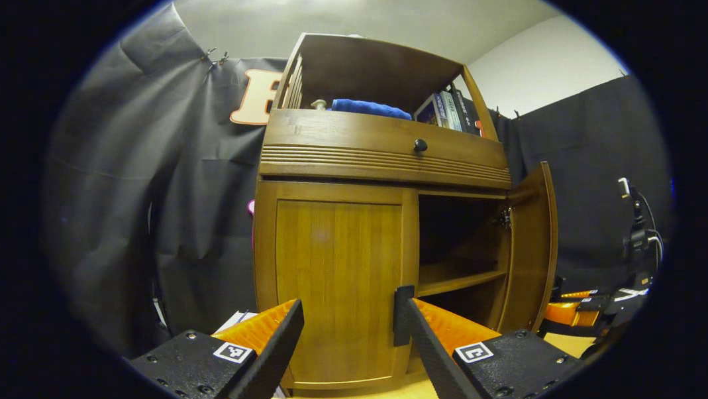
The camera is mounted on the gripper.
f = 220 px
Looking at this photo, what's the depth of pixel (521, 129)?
Estimated at 100 centimeters.
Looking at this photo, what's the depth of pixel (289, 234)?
Estimated at 30 centimeters.
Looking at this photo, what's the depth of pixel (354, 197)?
Estimated at 33 centimeters.
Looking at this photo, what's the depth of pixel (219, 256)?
Estimated at 56 centimeters.
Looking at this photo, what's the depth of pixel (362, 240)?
Estimated at 32 centimeters.
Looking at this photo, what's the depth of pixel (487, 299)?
Estimated at 43 centimeters.
